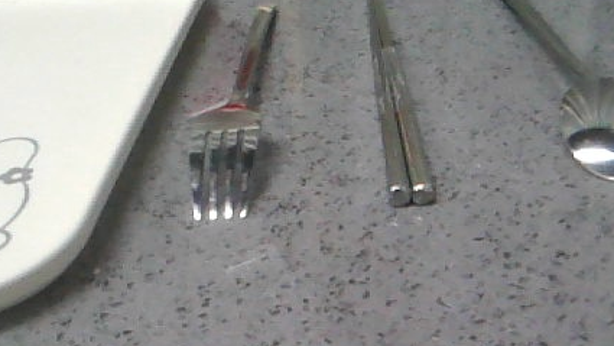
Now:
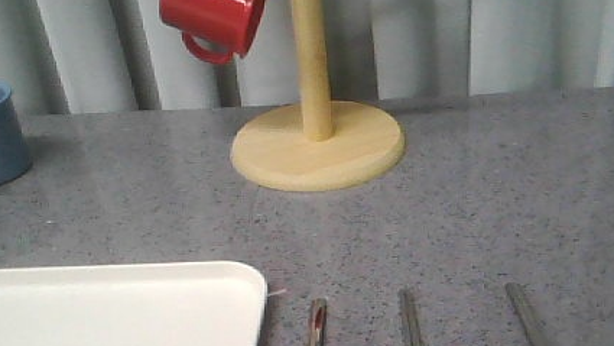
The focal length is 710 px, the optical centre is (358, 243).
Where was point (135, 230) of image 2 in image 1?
out of view
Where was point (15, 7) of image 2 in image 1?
out of view
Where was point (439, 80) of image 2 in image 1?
out of view
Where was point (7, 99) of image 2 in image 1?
out of view
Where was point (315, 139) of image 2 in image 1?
out of view
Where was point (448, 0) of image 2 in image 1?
out of view
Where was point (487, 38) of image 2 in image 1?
out of view
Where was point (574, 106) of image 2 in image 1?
out of view
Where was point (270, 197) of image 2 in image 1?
out of view
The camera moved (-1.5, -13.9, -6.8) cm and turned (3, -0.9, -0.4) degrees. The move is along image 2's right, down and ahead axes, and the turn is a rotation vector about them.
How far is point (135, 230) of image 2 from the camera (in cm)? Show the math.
Match in image 1: out of view, so can't triangulate
Depth ≈ 52.2 cm
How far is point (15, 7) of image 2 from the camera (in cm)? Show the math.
Match in image 1: out of view, so can't triangulate
Depth ≈ 68.0 cm
